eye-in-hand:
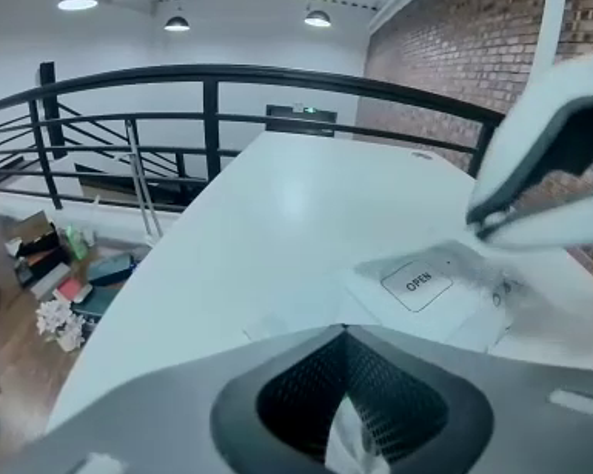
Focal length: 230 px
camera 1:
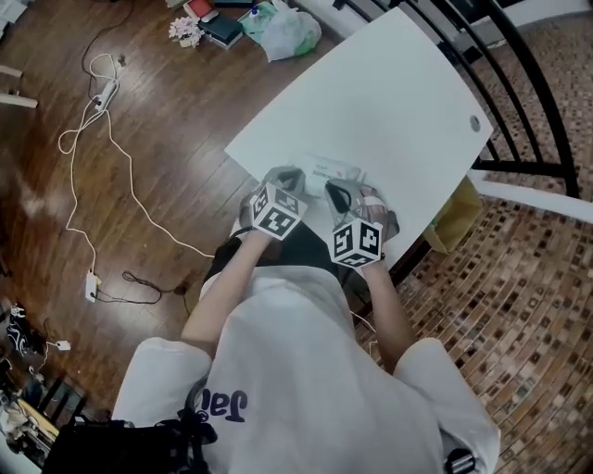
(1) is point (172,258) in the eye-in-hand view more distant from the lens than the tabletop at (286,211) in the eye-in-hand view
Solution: no
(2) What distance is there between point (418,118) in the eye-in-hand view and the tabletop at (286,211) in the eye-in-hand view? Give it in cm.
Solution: roughly 260.4 centimetres
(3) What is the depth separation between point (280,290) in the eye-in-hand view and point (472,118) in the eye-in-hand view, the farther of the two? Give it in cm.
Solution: roughly 66.9 centimetres
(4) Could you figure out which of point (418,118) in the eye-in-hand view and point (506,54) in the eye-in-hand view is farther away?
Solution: point (418,118) in the eye-in-hand view
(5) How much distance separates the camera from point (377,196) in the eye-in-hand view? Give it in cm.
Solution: roughly 37.1 centimetres
